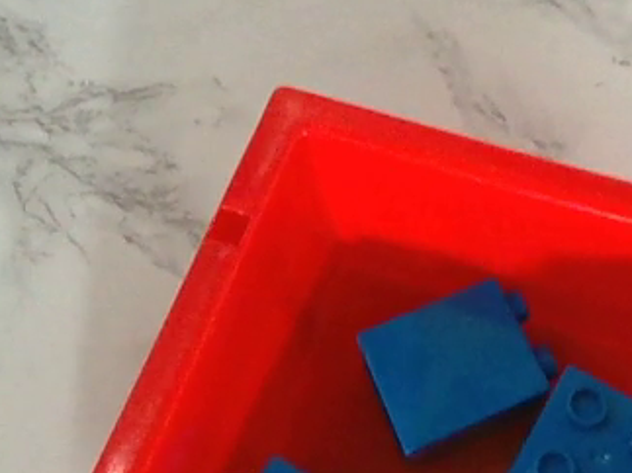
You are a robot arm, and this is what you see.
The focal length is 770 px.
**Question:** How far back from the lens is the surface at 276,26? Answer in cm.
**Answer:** Its depth is about 27.5 centimetres.

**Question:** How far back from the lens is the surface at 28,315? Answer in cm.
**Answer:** Its depth is about 24.5 centimetres.

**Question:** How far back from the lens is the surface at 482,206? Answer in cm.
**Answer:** Its depth is about 16.3 centimetres.

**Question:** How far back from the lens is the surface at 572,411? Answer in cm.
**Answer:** Its depth is about 16.5 centimetres.

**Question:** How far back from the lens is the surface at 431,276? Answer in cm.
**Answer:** Its depth is about 20.5 centimetres.

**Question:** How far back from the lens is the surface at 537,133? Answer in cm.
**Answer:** Its depth is about 24.4 centimetres.

